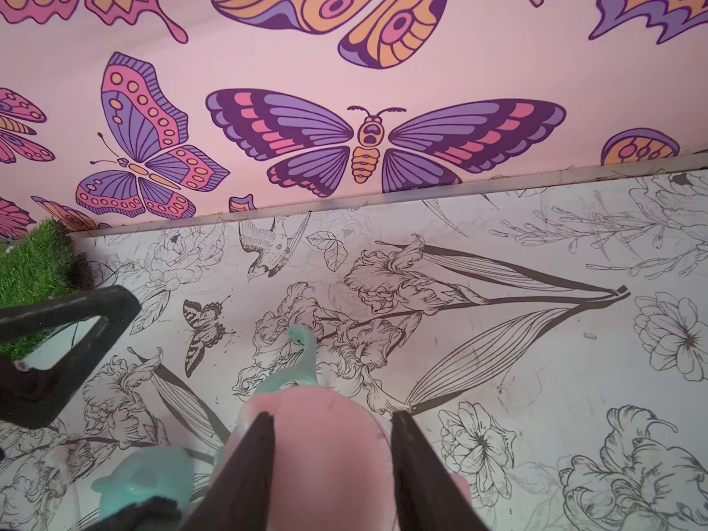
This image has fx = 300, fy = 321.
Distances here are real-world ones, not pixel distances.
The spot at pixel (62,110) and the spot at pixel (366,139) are 14.9 inches apart.
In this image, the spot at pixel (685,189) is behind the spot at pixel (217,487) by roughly 9.7 inches.
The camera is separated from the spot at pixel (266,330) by 13.1 inches.
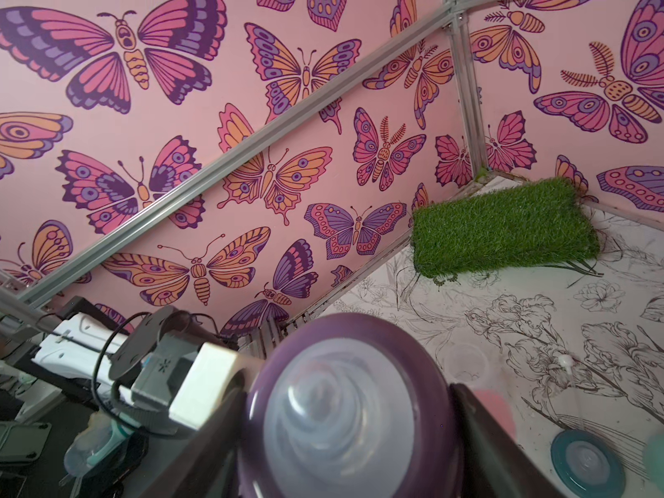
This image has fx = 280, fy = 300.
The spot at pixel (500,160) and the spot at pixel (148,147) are 32.6 inches apart.
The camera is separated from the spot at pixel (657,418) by 12.8 inches.
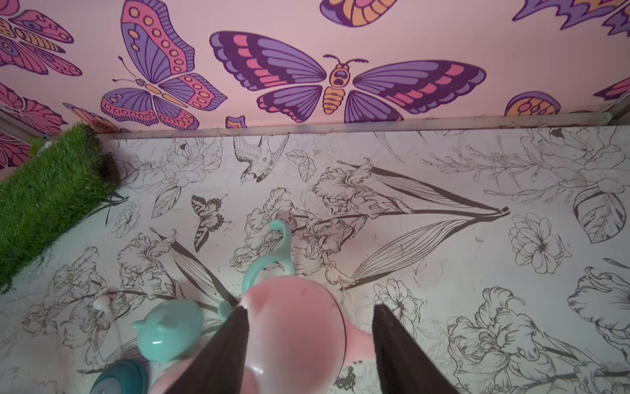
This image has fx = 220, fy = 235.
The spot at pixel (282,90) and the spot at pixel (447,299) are 14.2 inches apart.
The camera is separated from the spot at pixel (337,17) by 10.6 inches.
